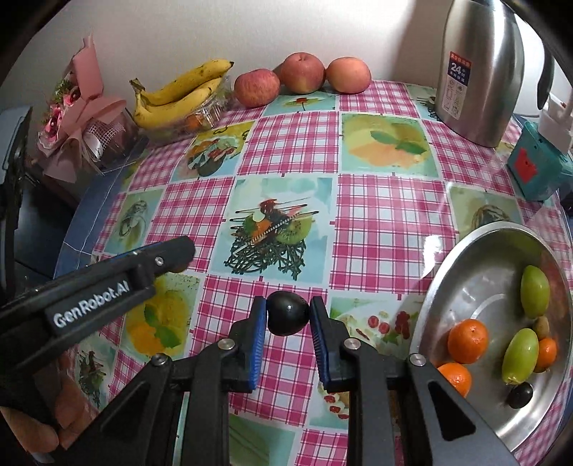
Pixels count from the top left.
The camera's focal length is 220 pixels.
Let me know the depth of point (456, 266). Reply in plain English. Seen from the camera, point (456, 266) lies at a depth of 13.4 centimetres.
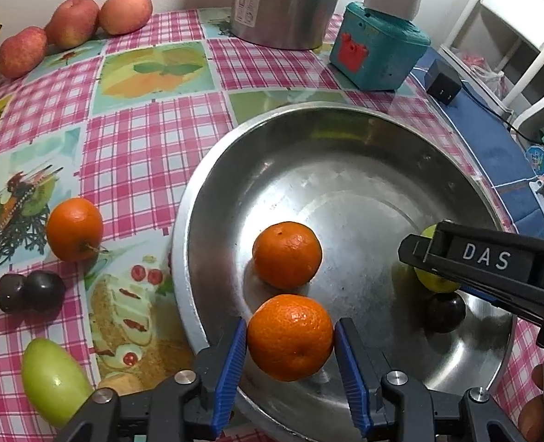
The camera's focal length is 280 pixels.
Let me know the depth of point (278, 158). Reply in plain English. Seen from the camera, point (278, 158) lies at a depth of 19.4 centimetres.
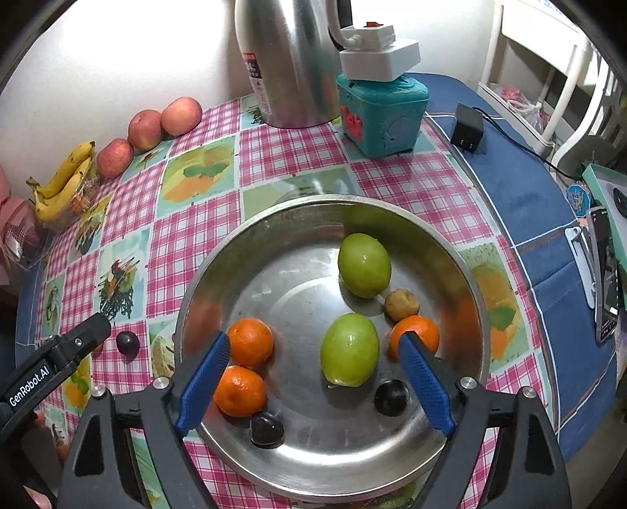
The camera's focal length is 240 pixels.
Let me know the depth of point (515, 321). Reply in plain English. Seen from the camera, point (515, 321) lies at a depth of 16.0 centimetres.
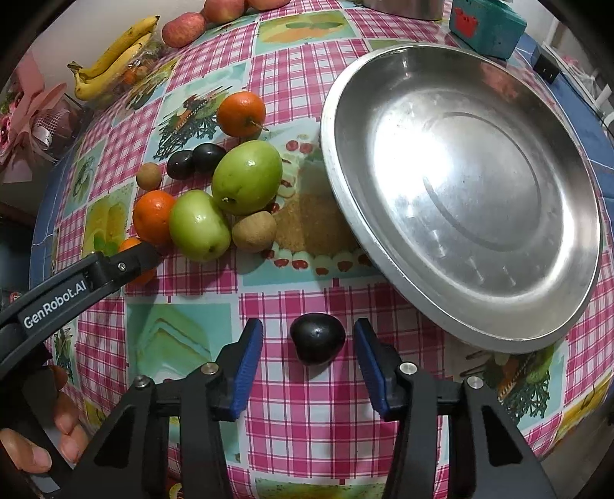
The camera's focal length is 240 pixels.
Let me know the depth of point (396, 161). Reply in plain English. Seen from the camera, point (396, 161) lies at a depth of 13.6 centimetres.
